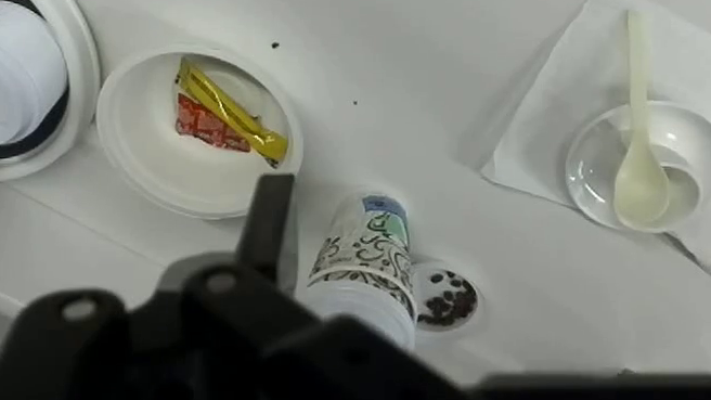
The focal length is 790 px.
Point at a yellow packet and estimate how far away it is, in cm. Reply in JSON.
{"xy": [269, 143], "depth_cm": 59.4}
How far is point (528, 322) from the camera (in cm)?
71.4
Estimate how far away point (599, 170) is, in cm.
60.6
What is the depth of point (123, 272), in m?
0.74
